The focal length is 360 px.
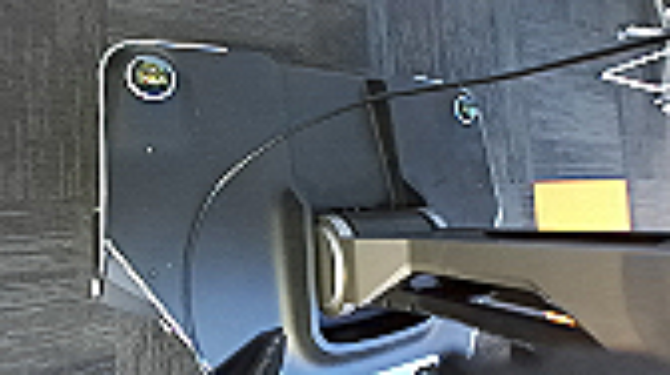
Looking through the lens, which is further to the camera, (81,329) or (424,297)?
(81,329)

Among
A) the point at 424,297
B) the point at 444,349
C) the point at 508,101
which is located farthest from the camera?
the point at 508,101

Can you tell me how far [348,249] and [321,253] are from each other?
0.052m

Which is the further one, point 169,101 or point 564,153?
point 564,153

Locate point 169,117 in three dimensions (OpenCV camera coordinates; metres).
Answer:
(-0.195, -0.097, 0.433)

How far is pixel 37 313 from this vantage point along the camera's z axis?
583mm

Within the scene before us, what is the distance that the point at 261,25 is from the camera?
796mm

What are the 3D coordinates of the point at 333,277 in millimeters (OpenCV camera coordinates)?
(3, 94, 421)

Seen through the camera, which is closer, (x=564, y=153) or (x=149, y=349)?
(x=149, y=349)

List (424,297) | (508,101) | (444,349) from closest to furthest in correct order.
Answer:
(424,297) → (444,349) → (508,101)

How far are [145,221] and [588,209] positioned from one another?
1.476 meters

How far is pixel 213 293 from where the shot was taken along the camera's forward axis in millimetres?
416

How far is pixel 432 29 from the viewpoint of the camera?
1032mm

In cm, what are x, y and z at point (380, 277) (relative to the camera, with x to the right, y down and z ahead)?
(5.2, 8.2, 36.8)

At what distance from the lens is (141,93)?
418 mm

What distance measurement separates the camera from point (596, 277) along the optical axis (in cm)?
20.7

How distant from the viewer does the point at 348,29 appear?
906mm

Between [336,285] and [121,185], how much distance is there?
0.873 ft

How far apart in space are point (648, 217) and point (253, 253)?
1.805 metres

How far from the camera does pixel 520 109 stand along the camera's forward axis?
1.177m

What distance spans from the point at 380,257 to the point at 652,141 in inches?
73.94

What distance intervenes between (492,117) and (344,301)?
92.6cm

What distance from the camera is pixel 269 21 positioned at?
805 mm
